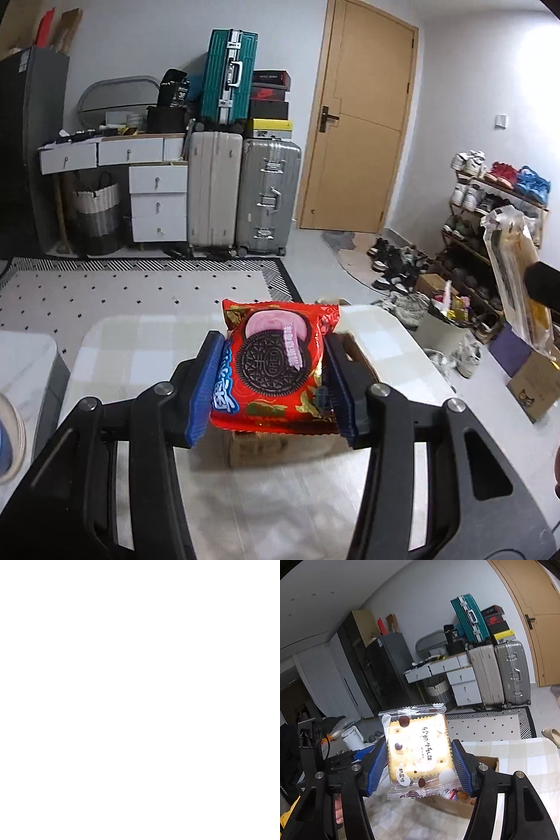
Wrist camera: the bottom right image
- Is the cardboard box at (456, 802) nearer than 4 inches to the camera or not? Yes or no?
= no
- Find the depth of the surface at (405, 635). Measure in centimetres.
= 208.6
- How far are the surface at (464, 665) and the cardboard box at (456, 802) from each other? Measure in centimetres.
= 145.2
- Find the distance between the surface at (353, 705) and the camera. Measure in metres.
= 3.134
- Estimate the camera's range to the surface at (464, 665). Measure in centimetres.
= 145.3
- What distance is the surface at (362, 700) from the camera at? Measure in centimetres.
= 288.5
